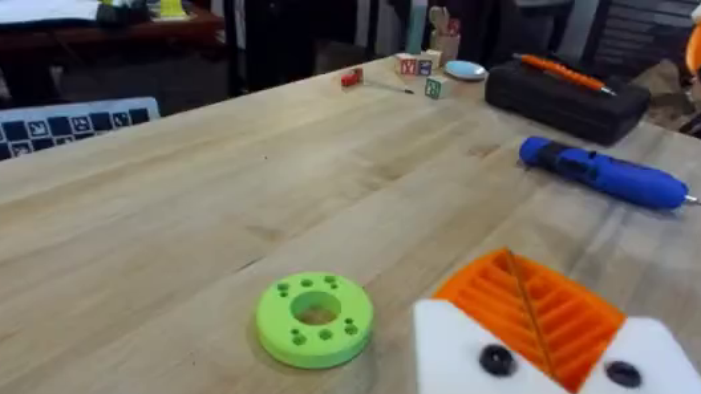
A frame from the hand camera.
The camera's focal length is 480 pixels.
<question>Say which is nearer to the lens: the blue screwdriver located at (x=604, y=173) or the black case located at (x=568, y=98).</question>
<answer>blue screwdriver</answer>
